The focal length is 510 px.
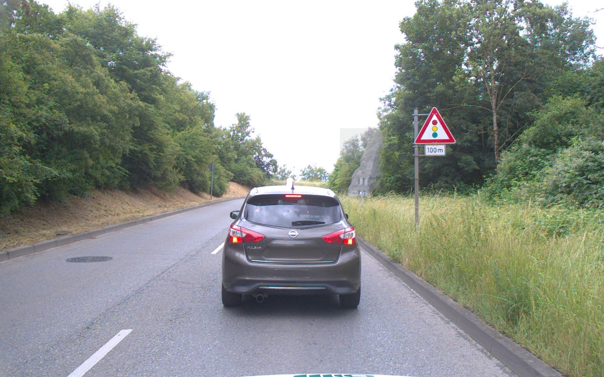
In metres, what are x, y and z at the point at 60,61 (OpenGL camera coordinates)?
(-7.94, 3.99, -16.79)

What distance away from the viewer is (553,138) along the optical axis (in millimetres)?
21920

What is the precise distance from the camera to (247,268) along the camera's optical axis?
5940 mm

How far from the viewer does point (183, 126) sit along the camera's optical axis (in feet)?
128

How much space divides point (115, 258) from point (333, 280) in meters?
6.18

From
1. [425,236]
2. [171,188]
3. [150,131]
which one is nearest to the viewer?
[425,236]

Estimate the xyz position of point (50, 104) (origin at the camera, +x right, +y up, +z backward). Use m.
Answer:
(-7.07, 2.26, -14.39)

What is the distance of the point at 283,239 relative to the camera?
5995 mm

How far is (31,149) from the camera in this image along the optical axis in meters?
13.7

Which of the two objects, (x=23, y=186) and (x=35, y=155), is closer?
(x=23, y=186)

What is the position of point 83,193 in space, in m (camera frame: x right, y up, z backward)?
(-8.53, -0.18, -20.02)

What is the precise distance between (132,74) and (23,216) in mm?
11082

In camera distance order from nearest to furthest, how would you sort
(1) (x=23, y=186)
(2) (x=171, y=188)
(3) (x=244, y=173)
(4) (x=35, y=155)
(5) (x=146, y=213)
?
(1) (x=23, y=186)
(4) (x=35, y=155)
(5) (x=146, y=213)
(2) (x=171, y=188)
(3) (x=244, y=173)

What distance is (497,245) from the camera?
6.04m

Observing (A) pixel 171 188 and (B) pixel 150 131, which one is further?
(A) pixel 171 188

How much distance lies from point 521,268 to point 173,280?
5.27 meters

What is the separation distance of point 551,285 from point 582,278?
0.80 m

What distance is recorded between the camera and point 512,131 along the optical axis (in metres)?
30.5

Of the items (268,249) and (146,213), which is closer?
(268,249)

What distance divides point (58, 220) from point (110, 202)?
20.3ft

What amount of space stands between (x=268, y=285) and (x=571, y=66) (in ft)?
119

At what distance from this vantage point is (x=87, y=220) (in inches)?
693

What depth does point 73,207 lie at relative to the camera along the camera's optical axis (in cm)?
1800
